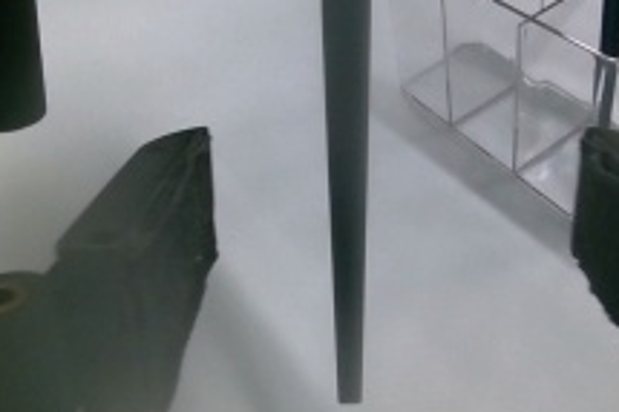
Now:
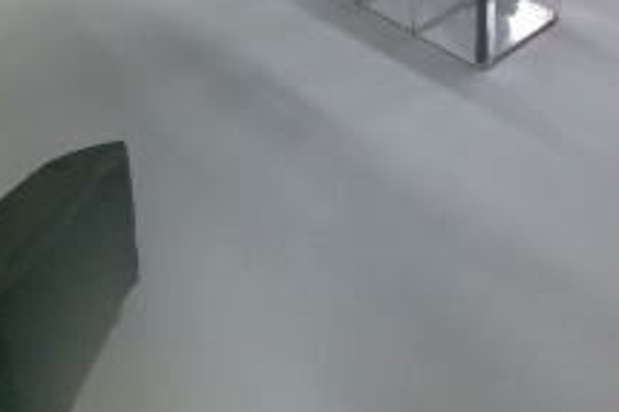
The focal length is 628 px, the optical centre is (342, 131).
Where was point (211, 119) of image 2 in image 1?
[291, 271]
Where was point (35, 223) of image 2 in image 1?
on the gripper
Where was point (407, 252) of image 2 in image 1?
out of view
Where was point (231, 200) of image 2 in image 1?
[315, 387]
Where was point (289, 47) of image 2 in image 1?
[373, 178]
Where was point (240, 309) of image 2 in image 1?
out of view
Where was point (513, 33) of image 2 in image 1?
out of view
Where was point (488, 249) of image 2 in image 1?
out of view
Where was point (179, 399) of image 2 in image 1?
out of view
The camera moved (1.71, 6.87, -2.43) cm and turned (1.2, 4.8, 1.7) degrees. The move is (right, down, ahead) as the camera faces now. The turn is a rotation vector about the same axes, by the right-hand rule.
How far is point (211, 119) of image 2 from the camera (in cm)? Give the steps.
In image 1: (291, 271)
Lens distortion: small
Without the rotation = (291, 271) rotated by (-1.2, -4.8, -1.7) degrees = (242, 289)
Disparity in y = 289 - 119 = 170 px
Pixels from centre = 289 - 131 = 158 px
Depth = (focal length * move down - pixels from centre * move ahead) / disparity = (628 * 6.87 - 158 * (-2.43)) / 170 = (4314.36 - (-383.94)) / 170 = 4698.3 / 170 = 27.6 cm
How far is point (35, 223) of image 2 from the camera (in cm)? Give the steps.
In image 1: it moves with the camera, so can't triangulate
Depth ~ 7.0 cm
